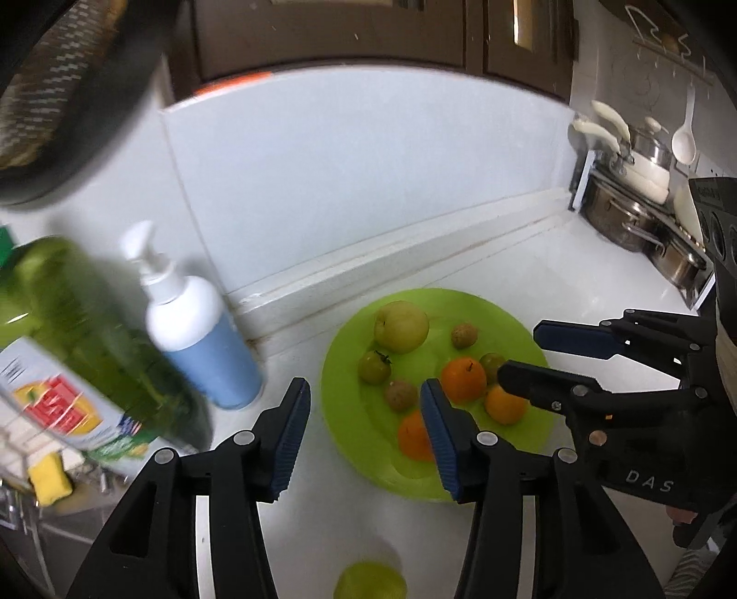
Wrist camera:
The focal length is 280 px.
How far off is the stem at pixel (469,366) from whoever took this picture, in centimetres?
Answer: 21.9 cm
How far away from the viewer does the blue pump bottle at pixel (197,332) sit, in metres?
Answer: 0.159 m
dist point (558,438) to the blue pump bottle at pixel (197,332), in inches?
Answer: 12.4 in
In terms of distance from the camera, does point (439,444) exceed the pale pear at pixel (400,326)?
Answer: Nope
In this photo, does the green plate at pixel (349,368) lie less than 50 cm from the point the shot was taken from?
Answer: Yep
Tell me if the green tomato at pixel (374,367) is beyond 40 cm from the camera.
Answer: Nope
